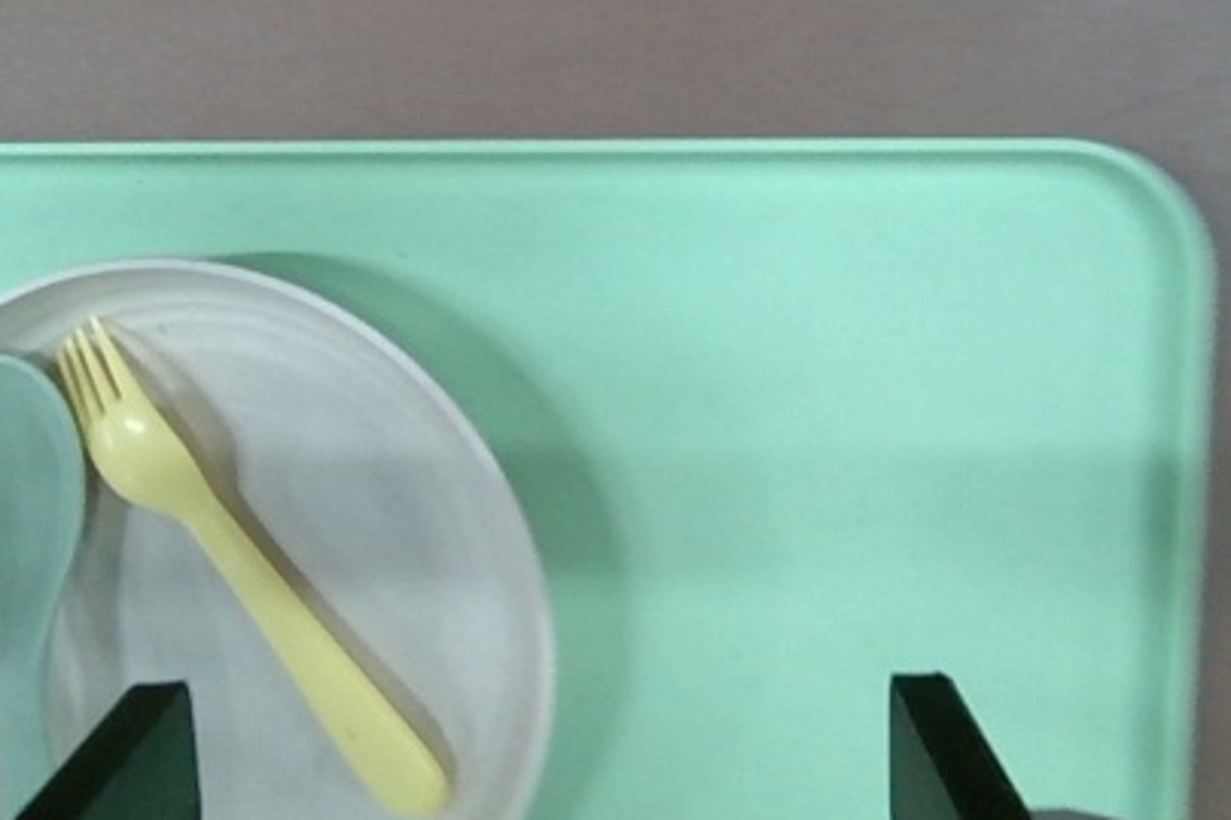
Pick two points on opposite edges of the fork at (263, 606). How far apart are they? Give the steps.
Real size ≈ 15.9 cm
Edges: (64, 346), (425, 818)
Apparent size = √((425 − 64)² + (818 − 346)²) = 594 px
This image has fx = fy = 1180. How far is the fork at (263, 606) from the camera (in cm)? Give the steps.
Distance from the camera = focal length × real size / apparent size = 1180 × 15.9 / 594 = 31.6 cm
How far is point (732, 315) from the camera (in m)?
0.300
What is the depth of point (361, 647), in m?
0.319
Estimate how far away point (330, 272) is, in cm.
31.3
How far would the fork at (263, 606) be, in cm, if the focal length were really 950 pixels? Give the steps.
Distance from the camera = focal length × real size / apparent size = 950 × 15.9 / 594 = 25.4 cm
